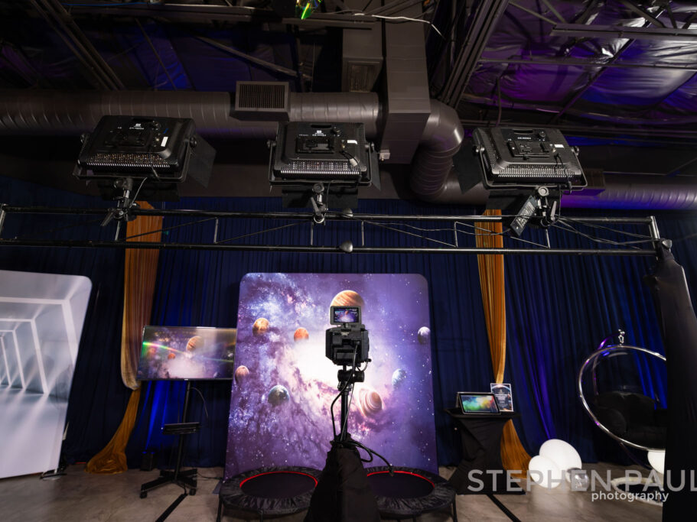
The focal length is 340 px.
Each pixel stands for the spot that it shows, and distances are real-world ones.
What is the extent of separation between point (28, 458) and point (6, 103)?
3.72 meters

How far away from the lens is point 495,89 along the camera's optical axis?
4.33 metres

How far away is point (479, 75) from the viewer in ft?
13.5

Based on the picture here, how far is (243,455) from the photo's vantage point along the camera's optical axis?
3741mm

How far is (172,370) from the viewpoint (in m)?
3.53

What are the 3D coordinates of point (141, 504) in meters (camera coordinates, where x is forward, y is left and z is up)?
(3.05, 1.88, -2.20)

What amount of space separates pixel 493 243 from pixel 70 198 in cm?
596

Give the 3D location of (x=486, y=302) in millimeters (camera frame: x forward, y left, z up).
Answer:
(4889, -1916, -579)

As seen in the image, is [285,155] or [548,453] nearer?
[285,155]

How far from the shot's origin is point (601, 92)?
170 inches

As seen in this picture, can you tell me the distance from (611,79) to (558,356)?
3.56 metres

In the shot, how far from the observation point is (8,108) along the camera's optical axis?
3.29m

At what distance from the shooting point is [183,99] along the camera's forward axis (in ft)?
11.3

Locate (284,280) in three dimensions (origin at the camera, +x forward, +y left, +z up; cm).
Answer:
(431, 82, -25)

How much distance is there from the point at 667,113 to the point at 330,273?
15.6 ft

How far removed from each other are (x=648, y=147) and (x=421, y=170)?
3881 millimetres

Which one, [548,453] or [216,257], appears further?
[216,257]

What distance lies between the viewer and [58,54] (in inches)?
144

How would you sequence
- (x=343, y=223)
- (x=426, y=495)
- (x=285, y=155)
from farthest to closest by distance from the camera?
(x=343, y=223) → (x=426, y=495) → (x=285, y=155)

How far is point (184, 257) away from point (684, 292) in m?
5.15

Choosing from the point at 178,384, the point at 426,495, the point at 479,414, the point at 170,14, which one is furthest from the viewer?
the point at 178,384

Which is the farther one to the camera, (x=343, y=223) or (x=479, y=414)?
(x=343, y=223)

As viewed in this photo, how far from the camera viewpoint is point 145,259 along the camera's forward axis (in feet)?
15.1
